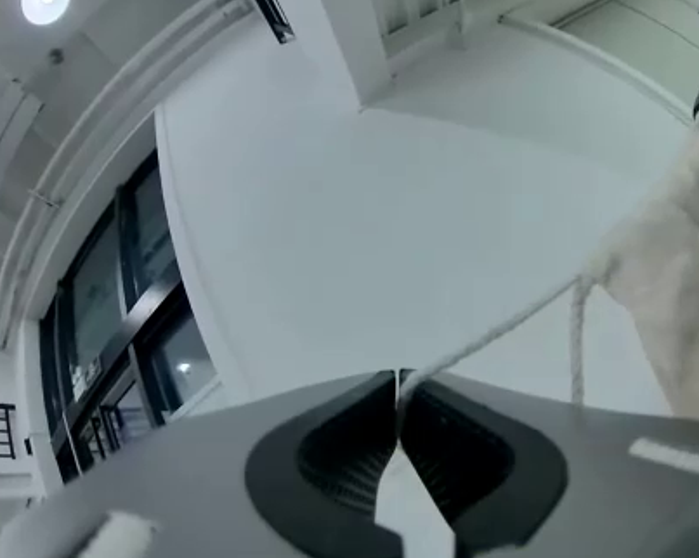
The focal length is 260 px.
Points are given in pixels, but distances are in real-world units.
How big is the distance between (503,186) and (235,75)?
2.17 m

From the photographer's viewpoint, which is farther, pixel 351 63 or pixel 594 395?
pixel 351 63

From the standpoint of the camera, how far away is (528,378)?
620 mm

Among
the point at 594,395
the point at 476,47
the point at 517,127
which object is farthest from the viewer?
the point at 476,47

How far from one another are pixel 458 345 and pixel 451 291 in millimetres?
163

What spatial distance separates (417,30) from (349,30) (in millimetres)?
572

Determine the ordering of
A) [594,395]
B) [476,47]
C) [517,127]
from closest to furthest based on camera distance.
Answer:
[594,395], [517,127], [476,47]

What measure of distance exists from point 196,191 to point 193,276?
521mm

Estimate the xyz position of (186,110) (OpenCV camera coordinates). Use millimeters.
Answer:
(-1425, -1340, 1794)

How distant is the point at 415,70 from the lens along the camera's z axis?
3.446ft

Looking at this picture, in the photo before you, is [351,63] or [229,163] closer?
[351,63]

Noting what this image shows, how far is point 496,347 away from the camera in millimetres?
674

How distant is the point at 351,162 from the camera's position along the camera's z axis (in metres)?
1.01

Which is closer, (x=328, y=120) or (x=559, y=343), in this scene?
(x=559, y=343)

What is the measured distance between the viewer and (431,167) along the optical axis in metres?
0.88

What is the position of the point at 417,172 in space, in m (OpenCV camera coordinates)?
(0.245, -0.398, 0.896)

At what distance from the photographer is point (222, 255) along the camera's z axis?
1.13 m

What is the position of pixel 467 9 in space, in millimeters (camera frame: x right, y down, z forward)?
(613, -1547, 927)

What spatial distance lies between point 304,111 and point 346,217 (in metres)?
0.73

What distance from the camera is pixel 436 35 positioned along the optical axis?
0.97m

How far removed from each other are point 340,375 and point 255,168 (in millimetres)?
1018

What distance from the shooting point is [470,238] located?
2.526 ft

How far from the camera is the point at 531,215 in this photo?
0.71 m
